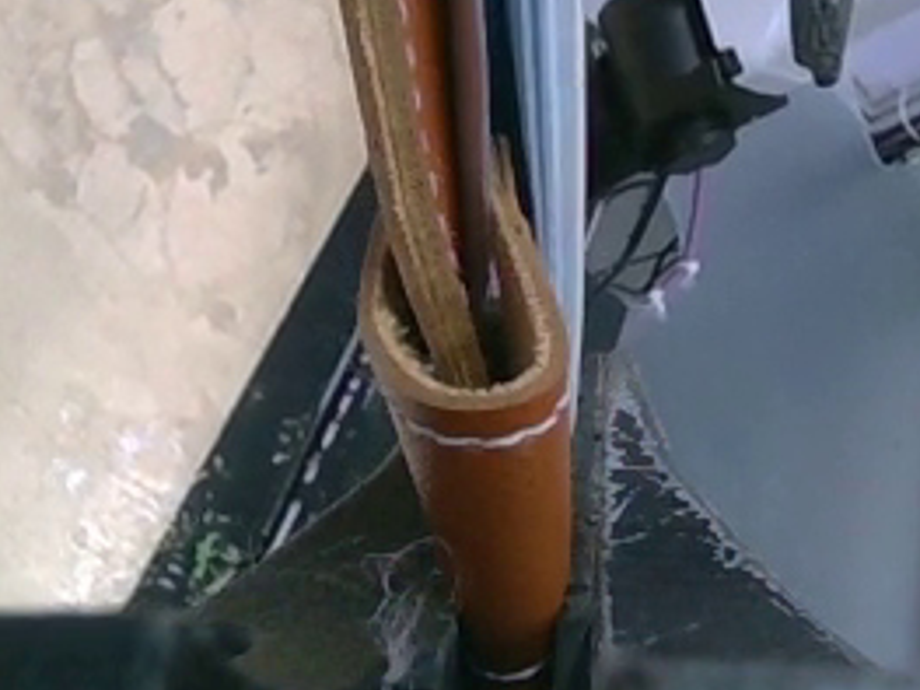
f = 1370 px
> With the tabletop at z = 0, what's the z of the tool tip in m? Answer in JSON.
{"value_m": 0.360}
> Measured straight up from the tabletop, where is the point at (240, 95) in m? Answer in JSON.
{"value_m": 0.000}
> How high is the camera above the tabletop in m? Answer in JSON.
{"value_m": 0.463}
